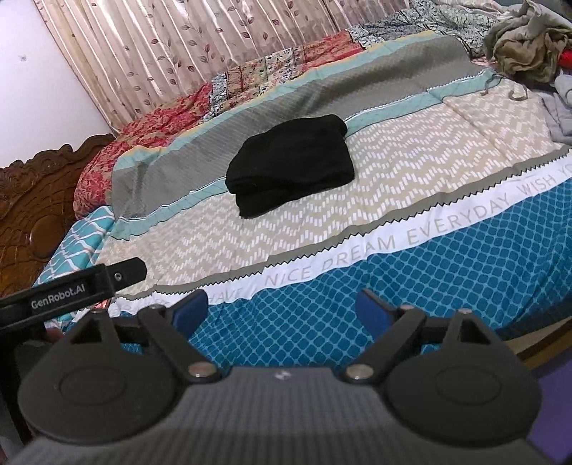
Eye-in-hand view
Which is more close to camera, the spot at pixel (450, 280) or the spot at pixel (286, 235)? the spot at pixel (450, 280)
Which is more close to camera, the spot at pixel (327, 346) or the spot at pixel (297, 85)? the spot at pixel (327, 346)
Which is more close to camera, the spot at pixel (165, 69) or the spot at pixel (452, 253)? the spot at pixel (452, 253)
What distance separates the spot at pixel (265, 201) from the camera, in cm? 46.8 cm
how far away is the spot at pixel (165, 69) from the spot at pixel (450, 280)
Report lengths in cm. 164.8 cm
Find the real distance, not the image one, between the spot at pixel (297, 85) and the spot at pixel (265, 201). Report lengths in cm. 46.3 cm
